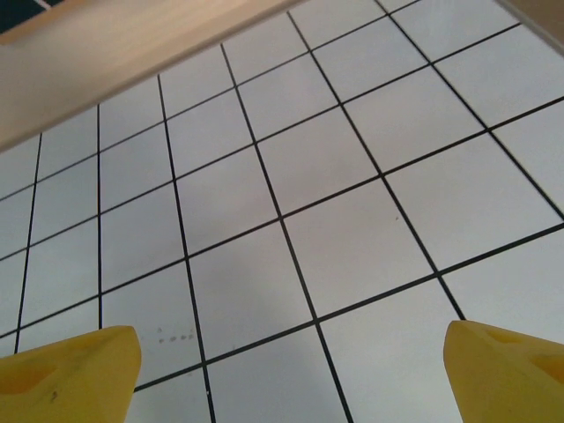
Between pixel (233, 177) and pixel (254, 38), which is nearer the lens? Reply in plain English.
It looks like pixel (233, 177) is nearer.

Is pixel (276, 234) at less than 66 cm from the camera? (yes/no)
yes

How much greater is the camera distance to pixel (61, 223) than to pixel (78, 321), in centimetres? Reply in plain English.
Something like 7.0 cm.

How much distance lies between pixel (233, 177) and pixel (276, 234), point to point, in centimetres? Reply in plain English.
That's roughly 8.6 cm.

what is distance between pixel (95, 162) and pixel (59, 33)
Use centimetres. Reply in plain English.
Just about 17.4 cm.

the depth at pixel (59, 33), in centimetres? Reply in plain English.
Depth: 44.6 cm.

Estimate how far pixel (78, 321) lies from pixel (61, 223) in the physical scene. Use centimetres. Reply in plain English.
Around 13.3 cm, point to point.

